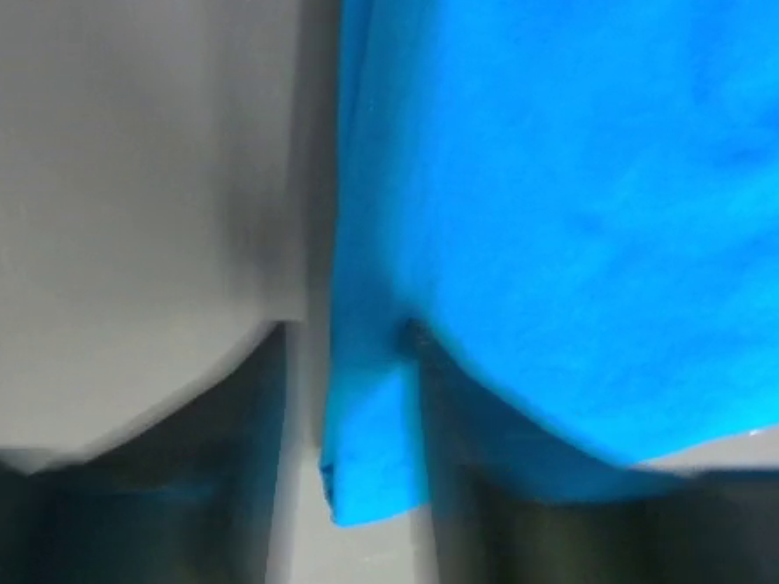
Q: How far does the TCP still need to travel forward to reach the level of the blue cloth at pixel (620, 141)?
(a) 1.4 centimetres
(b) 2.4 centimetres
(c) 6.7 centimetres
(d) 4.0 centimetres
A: d
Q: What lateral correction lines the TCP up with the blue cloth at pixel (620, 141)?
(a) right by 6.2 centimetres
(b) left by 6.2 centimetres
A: a
